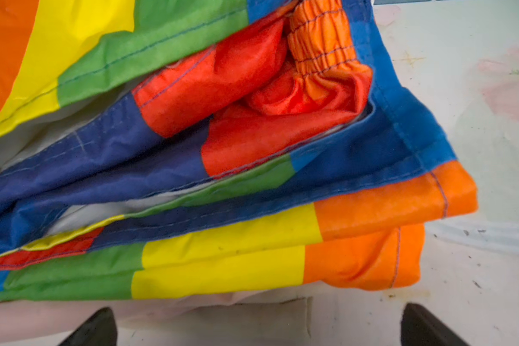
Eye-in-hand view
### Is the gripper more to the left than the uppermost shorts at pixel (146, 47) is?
no

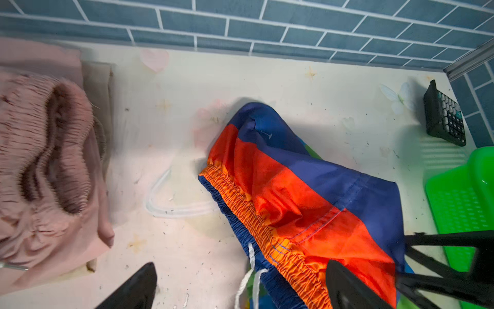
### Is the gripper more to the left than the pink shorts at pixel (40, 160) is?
no

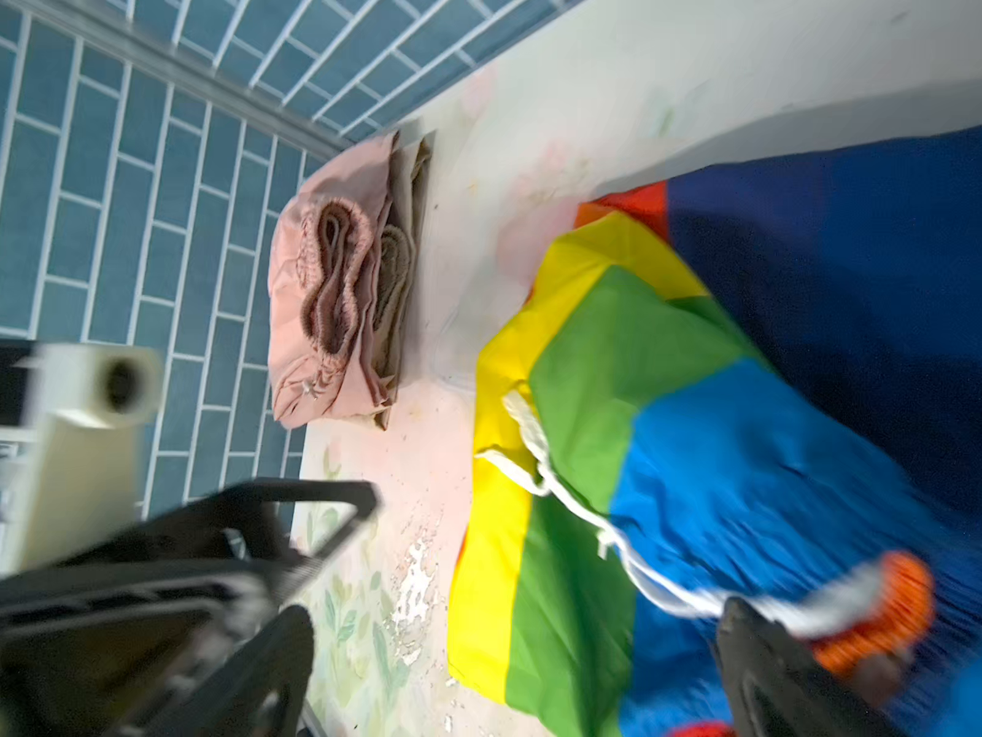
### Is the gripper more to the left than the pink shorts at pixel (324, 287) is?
no

